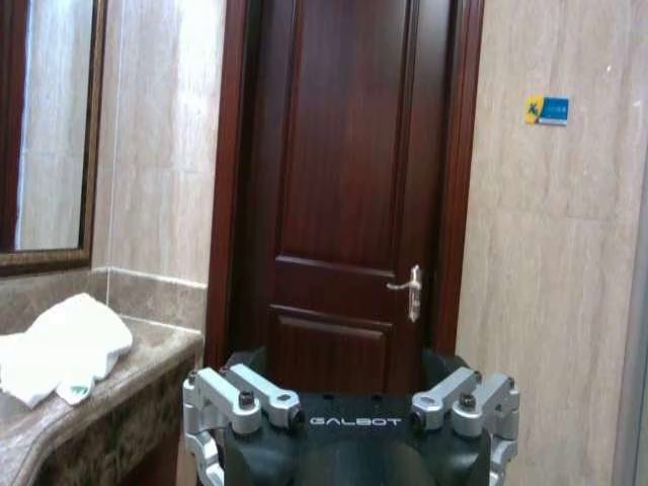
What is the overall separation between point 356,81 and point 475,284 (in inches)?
24.19

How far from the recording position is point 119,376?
68.6cm

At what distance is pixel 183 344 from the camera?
91.6 centimetres

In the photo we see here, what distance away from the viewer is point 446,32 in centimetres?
104.7

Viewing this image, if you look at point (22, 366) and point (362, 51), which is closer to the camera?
point (22, 366)

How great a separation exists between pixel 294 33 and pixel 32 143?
34.06 inches

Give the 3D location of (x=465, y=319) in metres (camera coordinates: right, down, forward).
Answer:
(0.408, 0.165, 0.987)

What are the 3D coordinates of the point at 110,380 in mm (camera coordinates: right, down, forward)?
(-447, 206, 668)

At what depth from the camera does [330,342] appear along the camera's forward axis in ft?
3.612

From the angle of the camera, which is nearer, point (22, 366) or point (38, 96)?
point (22, 366)

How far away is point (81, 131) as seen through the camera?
1004mm

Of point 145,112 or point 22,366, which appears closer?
point 22,366

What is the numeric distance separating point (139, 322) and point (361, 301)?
0.697 m

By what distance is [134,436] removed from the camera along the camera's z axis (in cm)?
74.7

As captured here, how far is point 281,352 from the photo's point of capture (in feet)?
3.648

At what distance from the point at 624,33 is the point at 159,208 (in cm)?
145.0

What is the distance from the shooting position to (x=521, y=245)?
975mm

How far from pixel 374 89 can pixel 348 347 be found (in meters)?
0.647

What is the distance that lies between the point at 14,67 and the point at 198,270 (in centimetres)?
70.5

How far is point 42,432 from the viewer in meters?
0.509

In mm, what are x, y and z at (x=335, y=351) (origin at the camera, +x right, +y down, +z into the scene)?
(22, 265, 1100)
